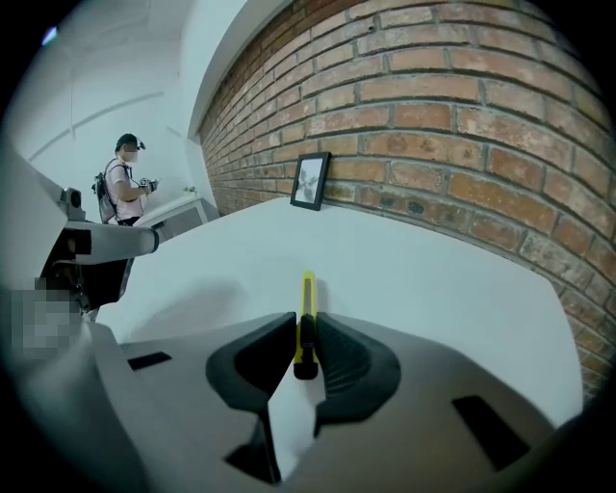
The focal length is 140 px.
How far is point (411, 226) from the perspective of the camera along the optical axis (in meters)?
0.266

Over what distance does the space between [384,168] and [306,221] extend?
205mm

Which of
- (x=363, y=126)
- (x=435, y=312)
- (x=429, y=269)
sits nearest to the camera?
(x=435, y=312)

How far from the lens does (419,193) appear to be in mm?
238

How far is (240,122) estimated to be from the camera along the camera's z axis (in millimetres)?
549

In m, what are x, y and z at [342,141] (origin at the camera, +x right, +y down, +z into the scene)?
(0.075, -0.247, 0.299)

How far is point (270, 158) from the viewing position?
1.663 feet

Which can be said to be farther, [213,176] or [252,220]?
[213,176]

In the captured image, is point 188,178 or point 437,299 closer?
point 437,299

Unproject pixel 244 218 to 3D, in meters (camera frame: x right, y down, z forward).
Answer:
(-0.189, -0.077, 0.392)

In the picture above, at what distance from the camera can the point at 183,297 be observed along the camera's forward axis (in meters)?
0.165

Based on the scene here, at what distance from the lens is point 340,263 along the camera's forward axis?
0.668ft

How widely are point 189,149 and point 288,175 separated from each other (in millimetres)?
1735

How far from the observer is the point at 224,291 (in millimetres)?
174

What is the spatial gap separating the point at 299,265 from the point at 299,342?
118 mm

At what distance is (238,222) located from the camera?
366 millimetres

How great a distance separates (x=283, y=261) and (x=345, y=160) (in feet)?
0.921
